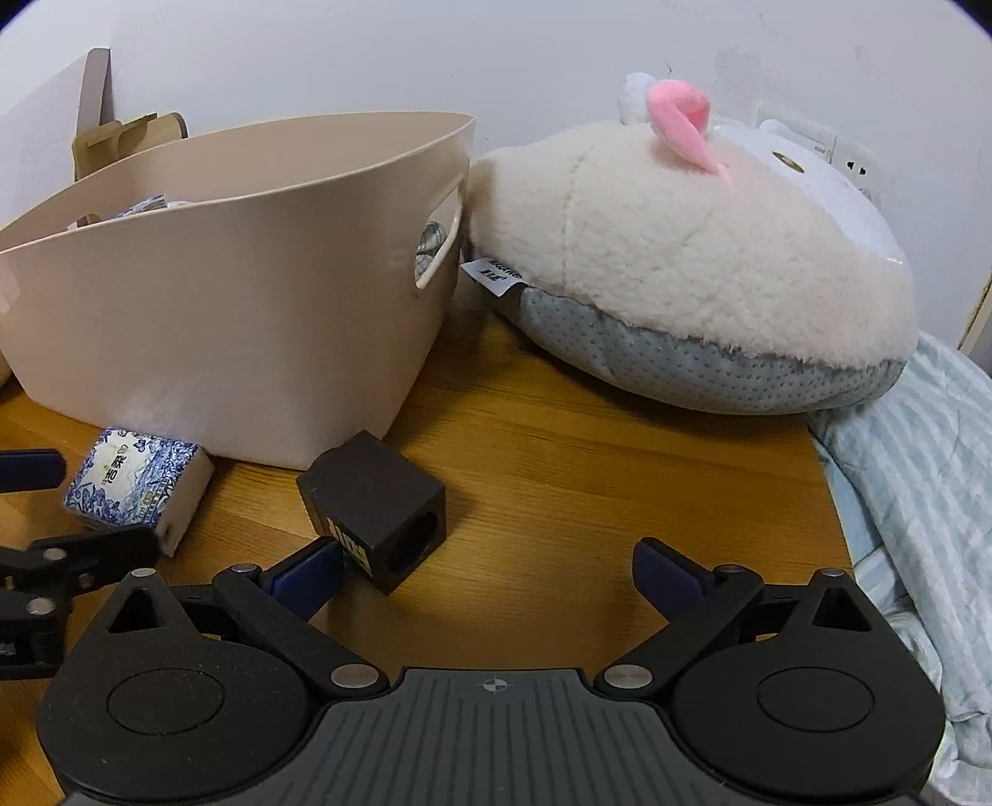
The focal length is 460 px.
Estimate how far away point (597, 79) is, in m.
0.313
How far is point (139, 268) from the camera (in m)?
0.099
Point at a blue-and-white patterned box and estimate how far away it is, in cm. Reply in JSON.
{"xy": [146, 480], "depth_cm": 14.3}
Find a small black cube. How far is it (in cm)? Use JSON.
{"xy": [363, 493], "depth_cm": 14.0}
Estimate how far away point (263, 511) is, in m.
0.166
